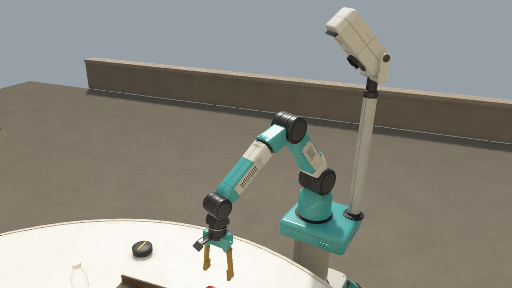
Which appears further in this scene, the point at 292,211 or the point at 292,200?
the point at 292,200

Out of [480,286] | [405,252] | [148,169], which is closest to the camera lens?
[480,286]

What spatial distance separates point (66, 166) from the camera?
154.04 inches

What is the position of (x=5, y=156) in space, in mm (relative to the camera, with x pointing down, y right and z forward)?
(132, -2654, 4094)

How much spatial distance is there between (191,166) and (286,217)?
2.450m

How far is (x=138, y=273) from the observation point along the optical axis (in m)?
1.453

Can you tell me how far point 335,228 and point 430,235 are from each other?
1.751 metres

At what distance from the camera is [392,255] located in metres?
2.747

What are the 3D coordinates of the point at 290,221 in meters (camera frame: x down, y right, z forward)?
(0.329, 0.146, 1.638)

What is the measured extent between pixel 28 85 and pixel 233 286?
22.316 ft

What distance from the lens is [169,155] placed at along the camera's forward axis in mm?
4216

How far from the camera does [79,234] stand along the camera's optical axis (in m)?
1.664

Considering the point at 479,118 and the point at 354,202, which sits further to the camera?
the point at 479,118

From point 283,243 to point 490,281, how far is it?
1.379m

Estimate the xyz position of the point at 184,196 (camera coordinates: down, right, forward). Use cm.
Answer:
(46.6, -63.4, 342.7)

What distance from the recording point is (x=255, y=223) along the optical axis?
3070 millimetres

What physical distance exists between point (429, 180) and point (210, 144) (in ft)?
7.817

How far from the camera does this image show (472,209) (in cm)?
334.1

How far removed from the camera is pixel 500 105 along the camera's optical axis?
15.256 ft

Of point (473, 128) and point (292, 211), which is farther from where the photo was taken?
point (473, 128)

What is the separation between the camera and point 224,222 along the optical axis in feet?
4.153

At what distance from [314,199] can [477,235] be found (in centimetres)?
206.8

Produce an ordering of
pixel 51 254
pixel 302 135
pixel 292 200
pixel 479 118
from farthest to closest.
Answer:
1. pixel 479 118
2. pixel 292 200
3. pixel 51 254
4. pixel 302 135
